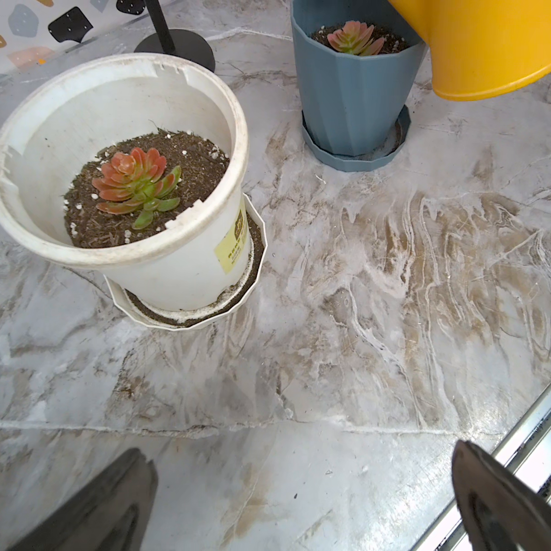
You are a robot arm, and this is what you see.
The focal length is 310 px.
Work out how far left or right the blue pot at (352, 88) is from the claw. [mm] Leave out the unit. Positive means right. 45
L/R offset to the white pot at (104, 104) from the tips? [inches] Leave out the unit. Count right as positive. -6.1
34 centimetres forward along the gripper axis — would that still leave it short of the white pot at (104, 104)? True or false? false
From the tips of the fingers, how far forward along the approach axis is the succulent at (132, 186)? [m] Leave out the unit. 0.174
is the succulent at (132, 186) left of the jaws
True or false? true
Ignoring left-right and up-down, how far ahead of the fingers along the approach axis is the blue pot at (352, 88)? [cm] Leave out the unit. 26.4
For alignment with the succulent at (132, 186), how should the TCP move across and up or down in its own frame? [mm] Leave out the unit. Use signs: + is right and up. -127, 47
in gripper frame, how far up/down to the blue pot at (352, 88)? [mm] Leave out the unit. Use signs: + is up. 113
